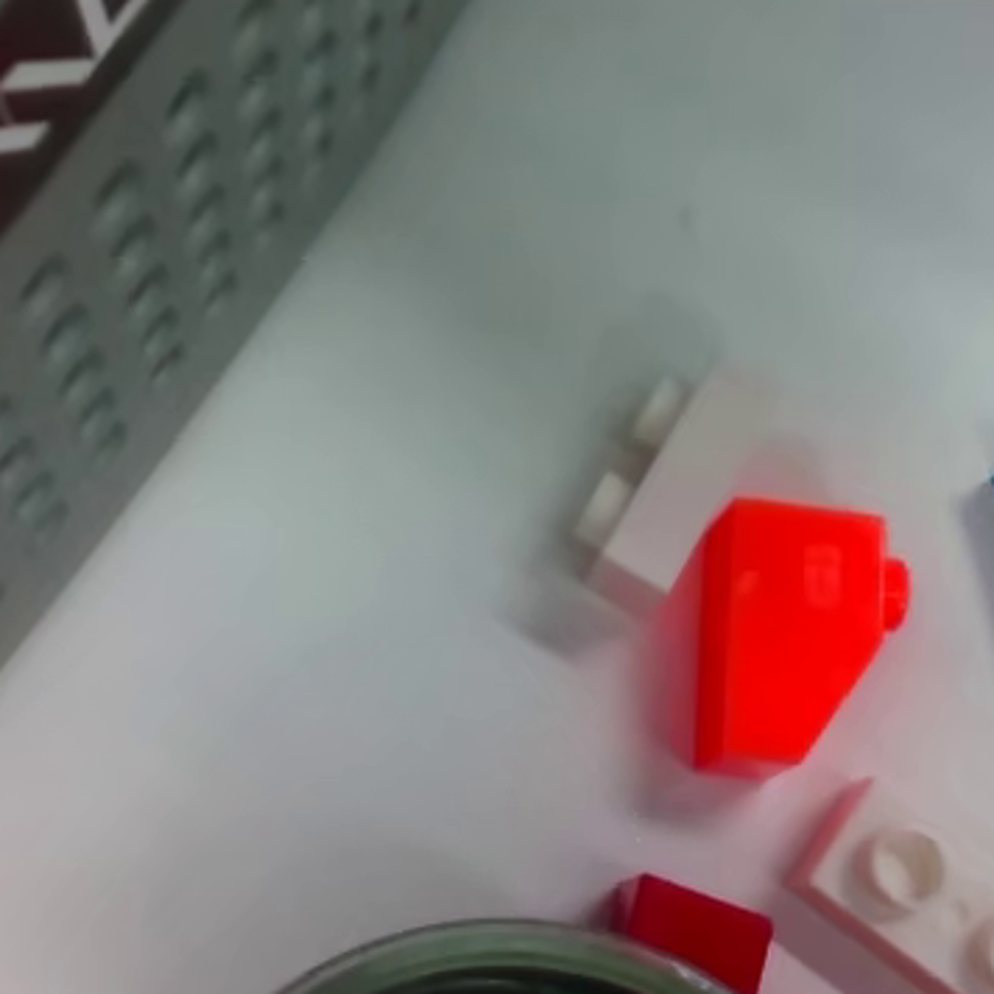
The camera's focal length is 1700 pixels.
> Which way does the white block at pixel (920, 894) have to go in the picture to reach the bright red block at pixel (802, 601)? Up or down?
up
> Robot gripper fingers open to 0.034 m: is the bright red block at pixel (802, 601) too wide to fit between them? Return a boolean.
false
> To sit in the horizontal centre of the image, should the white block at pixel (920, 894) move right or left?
left
